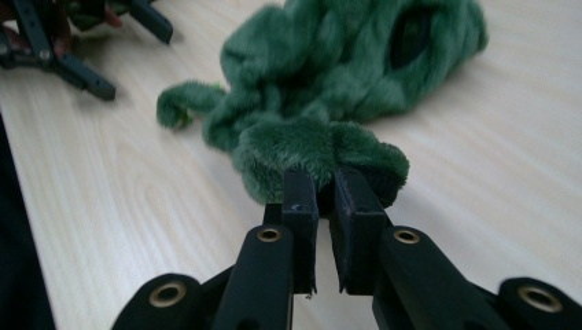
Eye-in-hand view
[request] For my depth test, please say which of the point at (x=305, y=220) and the point at (x=128, y=245) is the farther object.
[reply] point at (x=128, y=245)
[request] Find the distance between the point at (x=131, y=44) and the camera. (in centimetres)
[reply] 30.0
[request] How far would I have to move to get from the point at (x=519, y=33) to the point at (x=305, y=220) in a straight line in centimetres?
[reply] 28.0
[request] Of the two, the point at (x=63, y=70) and the point at (x=210, y=58), which is closest to the camera?
[reply] point at (x=63, y=70)
[request] Which object, the point at (x=519, y=33) or the point at (x=574, y=150), has more distance to the camera?
[reply] point at (x=519, y=33)
[request] What is the direct line distance between the point at (x=131, y=44) and the point at (x=574, y=150) in centimetres?
[reply] 37.2
